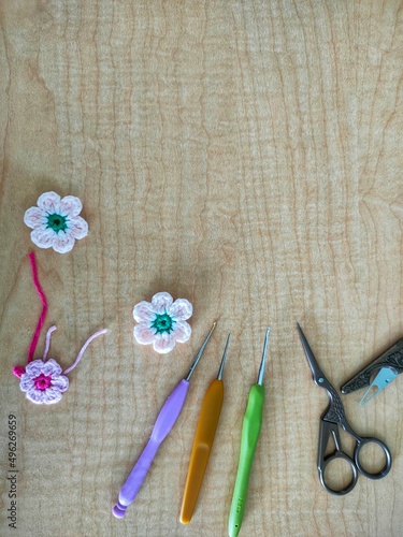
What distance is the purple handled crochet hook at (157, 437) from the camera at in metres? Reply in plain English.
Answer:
The purple handled crochet hook at (157, 437) appears at a camera distance of 0.664 metres.
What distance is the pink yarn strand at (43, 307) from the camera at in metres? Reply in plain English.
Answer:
The pink yarn strand at (43, 307) appears at a camera distance of 0.669 metres.
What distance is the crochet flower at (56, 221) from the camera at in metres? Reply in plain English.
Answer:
The crochet flower at (56, 221) appears at a camera distance of 0.663 metres.
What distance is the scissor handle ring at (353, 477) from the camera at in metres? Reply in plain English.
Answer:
The scissor handle ring at (353, 477) appears at a camera distance of 0.683 metres.
